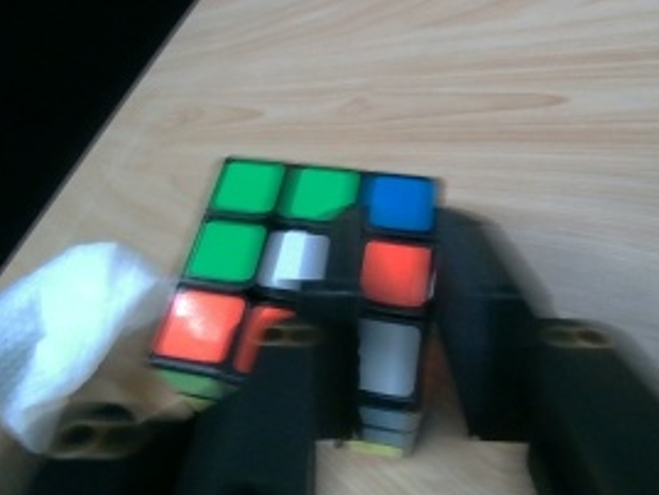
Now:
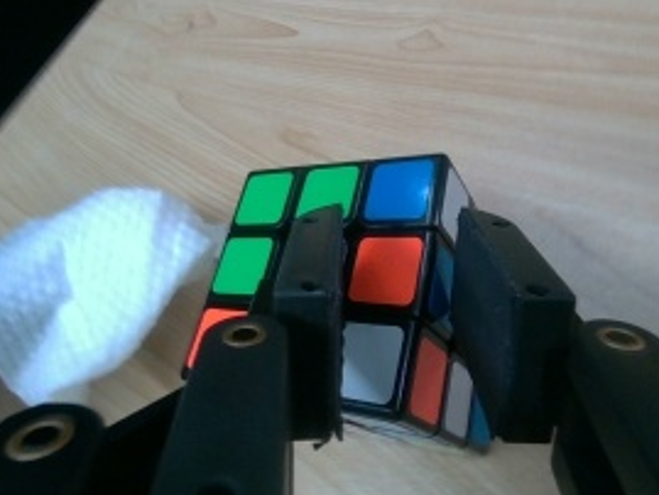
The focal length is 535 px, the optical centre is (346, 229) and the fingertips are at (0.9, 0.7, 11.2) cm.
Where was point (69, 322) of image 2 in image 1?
[43, 354]
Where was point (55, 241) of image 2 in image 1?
[33, 290]
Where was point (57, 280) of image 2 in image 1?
[34, 321]
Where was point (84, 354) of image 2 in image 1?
[52, 378]
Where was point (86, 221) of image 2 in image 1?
[58, 272]
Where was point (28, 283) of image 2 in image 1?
[12, 325]
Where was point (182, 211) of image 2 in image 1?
[135, 258]
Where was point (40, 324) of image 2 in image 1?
[22, 358]
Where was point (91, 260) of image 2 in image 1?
[60, 303]
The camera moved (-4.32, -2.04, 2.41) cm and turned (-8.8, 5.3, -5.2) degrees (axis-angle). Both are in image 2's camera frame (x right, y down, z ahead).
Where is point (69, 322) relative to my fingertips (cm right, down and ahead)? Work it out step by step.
In image 1: (43, 354)
Lens distortion: small
With the camera's turn undone = (43, 354) rotated by (8.8, -5.3, 5.2) degrees = (-26, 244)
Parallax in x = -26 - 69 = -95 px
Pixels from centre = -26 - 346 = -372 px
Depth = (focal length * move right - pixels from centre * move ahead) / parallax = (535 * (-4.32) - (-372) * 2.41) / (-95) = (-2311.2 - (-896.52)) / (-95) = -1414.68 / (-95) = 14.9 cm
Right of the camera = (x - centre x) * depth / focal length = (69 - 346) * 14.9 / 535 = -7.7 cm
Down from the camera = (y - centre y) * depth / focal length = (322 - 229) * 14.9 / 535 = 2.6 cm
From the fingertips = (right, down, depth) - fingertips = (-7.7, 2.6, 14.9) - (0.9, 0.7, 11.2) = (-8.6, 1.9, 3.7) cm
Would closing now pinch that exact spot? no
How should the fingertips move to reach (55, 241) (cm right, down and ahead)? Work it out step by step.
In image 1: (33, 290)
Lens distortion: small
With the camera's turn undone = (33, 290) rotated by (8.8, -5.3, 5.2) degrees = (-38, 176)
Parallax in x = -38 - 55 = -93 px
Pixels from centre = -38 - 346 = -384 px
Depth = (focal length * move right - pixels from centre * move ahead) / parallax = (535 * (-4.32) - (-384) * 2.41) / (-93) = (-2311.2 - (-925.44)) / (-93) = -1385.76 / (-93) = 14.9 cm
Right of the camera = (x - centre x) * depth / focal length = (55 - 346) * 14.9 / 535 = -8.1 cm
Down from the camera = (y - centre y) * depth / focal length = (241 - 229) * 14.9 / 535 = 0.3 cm
From the fingertips = (right, down, depth) - fingertips = (-8.1, 0.3, 14.9) - (0.9, 0.7, 11.2) = (-9.0, -0.4, 3.7) cm
Would closing now pinch that exact spot? no
